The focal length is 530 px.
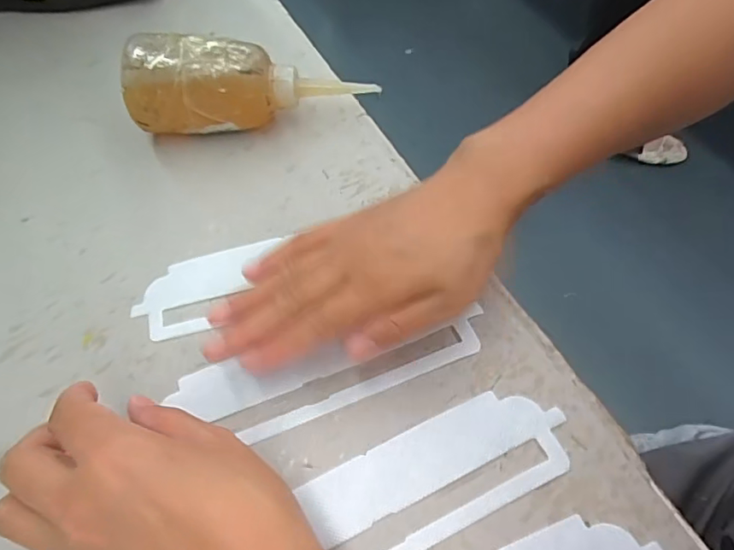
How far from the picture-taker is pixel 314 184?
0.367 metres

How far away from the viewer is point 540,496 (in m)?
0.256

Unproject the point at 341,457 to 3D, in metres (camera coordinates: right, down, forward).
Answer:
(-0.013, 0.094, 0.273)

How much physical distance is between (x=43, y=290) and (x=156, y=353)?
95mm

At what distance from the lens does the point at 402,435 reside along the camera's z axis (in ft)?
0.902

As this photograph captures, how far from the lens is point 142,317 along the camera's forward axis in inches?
12.64

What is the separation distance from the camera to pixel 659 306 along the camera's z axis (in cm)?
120.9

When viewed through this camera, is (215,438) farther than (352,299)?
No

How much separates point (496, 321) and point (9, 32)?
491 mm

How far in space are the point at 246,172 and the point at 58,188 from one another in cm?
13.6

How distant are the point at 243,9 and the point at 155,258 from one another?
259 mm

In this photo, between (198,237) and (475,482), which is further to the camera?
(198,237)

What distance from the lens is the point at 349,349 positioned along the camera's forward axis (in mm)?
268

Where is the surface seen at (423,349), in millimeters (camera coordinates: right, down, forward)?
(32, 42, 298)

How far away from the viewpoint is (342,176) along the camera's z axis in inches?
14.50

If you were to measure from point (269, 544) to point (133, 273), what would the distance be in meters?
0.213

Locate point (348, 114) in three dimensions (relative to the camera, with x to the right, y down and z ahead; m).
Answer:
(-0.014, -0.121, 0.396)

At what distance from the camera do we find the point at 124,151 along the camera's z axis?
0.383 metres

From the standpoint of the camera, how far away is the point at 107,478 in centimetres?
18.9

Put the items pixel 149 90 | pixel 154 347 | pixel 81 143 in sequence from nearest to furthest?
1. pixel 154 347
2. pixel 149 90
3. pixel 81 143

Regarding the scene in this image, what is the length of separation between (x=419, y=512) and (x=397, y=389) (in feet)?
0.207

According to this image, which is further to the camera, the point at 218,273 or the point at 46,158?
the point at 46,158

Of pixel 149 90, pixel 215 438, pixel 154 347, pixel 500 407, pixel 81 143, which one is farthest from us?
pixel 81 143
